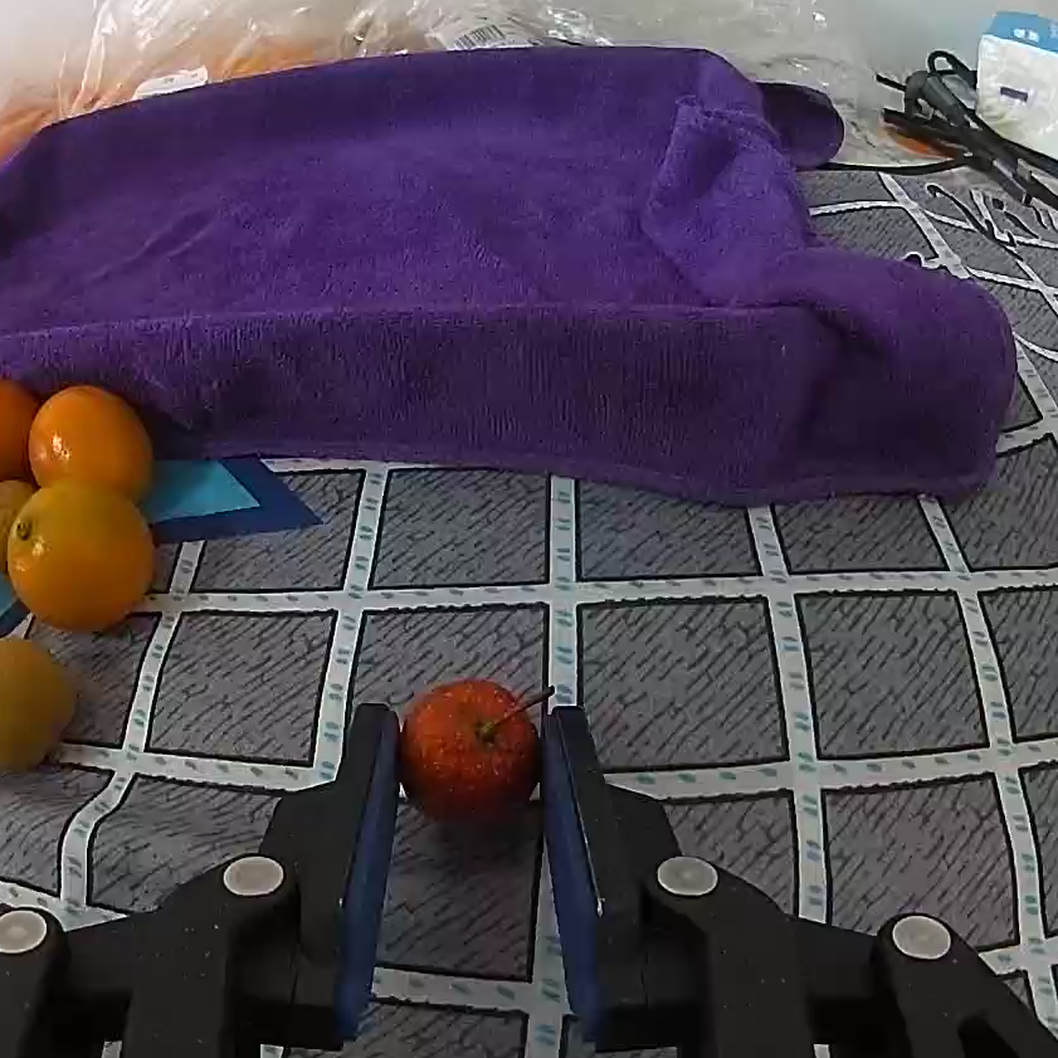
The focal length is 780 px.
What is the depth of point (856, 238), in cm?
22.1
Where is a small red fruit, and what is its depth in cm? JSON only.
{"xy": [471, 749], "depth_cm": 10.7}
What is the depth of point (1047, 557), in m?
0.136
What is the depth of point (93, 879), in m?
0.119
